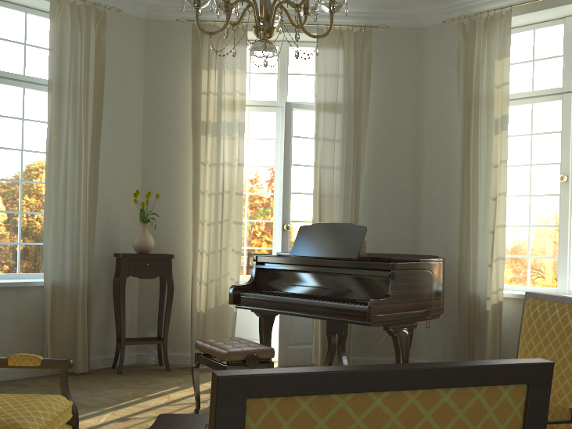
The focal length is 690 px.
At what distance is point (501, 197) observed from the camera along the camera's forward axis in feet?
20.3

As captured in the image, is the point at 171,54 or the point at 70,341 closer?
the point at 70,341

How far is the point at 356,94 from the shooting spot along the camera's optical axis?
693 centimetres

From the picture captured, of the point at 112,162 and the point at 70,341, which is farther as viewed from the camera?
the point at 112,162

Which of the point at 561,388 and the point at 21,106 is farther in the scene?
the point at 21,106

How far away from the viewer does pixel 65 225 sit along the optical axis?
6.34m

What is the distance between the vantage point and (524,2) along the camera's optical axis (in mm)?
6107

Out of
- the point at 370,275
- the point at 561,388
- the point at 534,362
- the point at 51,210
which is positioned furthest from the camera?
the point at 51,210

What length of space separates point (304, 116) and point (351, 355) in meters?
2.50

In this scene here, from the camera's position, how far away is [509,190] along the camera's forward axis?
6.66m

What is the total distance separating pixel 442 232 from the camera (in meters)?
6.82

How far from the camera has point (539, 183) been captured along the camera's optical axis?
645 centimetres

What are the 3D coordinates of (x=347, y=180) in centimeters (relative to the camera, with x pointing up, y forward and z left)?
(34, 690, -61)

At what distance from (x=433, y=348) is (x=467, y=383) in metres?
5.77

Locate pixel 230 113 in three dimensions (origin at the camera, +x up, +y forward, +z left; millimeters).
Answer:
(995, 6927, 548)

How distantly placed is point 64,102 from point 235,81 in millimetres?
1642

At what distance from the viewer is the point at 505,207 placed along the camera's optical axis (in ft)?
20.2

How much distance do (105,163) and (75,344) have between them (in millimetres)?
1746

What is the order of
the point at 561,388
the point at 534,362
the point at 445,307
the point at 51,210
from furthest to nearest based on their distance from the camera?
the point at 445,307 → the point at 51,210 → the point at 561,388 → the point at 534,362

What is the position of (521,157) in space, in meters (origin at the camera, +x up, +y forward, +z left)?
(0.54, 6.59, -2.26)

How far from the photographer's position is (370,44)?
695cm

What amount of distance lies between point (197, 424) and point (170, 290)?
3749 mm

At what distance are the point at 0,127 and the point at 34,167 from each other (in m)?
0.47
